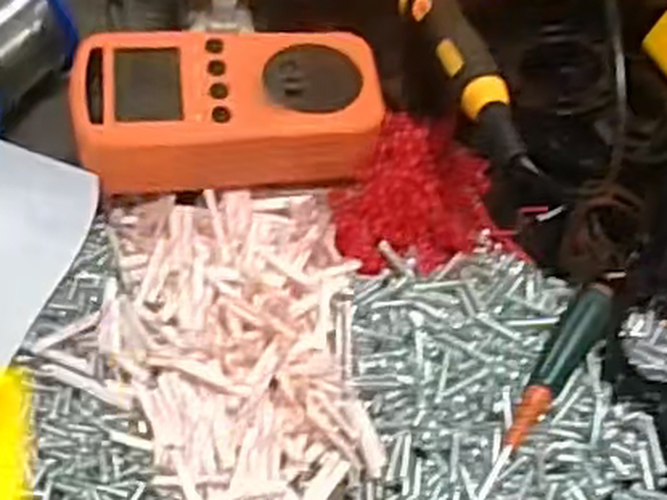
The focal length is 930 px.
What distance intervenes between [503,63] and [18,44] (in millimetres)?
222

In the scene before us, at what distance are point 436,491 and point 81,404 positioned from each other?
0.14m

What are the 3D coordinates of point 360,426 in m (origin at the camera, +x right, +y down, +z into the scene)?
(0.010, 0.071, 0.368)

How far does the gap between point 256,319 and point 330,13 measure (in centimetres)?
16.1

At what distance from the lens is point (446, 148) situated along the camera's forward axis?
43.3 centimetres

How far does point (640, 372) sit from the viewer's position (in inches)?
15.95

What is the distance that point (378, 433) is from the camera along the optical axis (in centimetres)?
36.8

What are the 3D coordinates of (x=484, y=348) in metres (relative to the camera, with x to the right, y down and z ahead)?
(0.060, 0.042, 0.388)

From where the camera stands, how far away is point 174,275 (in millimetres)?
383

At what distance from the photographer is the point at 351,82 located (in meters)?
0.41

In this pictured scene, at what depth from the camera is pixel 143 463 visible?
35.2cm

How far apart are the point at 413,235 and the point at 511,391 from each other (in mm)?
78

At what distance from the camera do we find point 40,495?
0.34m

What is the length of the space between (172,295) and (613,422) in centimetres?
18.5

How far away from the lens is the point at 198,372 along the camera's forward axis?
1.205 feet

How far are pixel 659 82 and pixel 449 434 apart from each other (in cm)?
20.2

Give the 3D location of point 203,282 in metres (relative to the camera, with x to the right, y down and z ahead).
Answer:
(-0.055, 0.014, 0.384)

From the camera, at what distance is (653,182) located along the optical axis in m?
0.45
